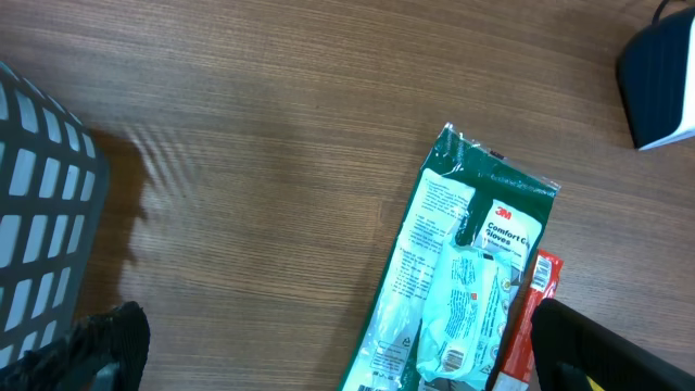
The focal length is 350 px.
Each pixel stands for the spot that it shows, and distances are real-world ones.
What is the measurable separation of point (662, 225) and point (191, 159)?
1.579 feet

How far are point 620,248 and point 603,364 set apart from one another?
1.238 feet

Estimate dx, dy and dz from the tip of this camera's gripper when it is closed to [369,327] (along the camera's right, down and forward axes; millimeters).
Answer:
(19, 77, 202)

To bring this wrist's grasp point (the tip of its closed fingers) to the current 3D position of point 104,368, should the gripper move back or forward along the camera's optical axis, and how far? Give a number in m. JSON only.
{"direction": "back", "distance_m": 0.023}

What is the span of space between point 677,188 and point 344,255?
37.1 centimetres

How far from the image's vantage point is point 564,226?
1.163 feet

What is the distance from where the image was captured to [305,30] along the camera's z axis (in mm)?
331

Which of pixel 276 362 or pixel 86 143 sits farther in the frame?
pixel 276 362

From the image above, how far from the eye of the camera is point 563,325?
0.254ft

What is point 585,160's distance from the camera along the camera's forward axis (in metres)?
0.365

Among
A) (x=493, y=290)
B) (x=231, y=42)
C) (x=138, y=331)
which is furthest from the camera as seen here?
(x=231, y=42)

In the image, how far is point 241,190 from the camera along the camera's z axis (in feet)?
1.017

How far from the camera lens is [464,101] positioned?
349mm

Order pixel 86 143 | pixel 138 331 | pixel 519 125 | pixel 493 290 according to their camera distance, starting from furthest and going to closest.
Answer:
pixel 519 125 > pixel 493 290 > pixel 86 143 > pixel 138 331

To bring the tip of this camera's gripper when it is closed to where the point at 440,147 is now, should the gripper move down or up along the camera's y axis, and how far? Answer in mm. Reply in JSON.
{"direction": "up", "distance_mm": 80}

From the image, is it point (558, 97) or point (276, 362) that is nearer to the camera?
point (276, 362)

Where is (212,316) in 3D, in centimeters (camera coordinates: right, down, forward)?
(-11.6, 10.2, 29.7)

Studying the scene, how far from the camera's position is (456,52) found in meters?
0.352

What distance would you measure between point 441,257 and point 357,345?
0.103 m

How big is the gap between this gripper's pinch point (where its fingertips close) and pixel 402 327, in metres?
0.221

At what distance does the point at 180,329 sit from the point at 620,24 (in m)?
0.542

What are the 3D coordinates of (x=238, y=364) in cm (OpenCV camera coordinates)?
(-9.4, 14.3, 29.7)

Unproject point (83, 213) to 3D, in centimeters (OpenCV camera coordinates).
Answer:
(-19.1, 1.2, 25.1)

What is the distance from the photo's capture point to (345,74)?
0.334 m

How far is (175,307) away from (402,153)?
241mm

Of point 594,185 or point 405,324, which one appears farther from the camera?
point 594,185

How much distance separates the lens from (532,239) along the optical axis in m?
0.333
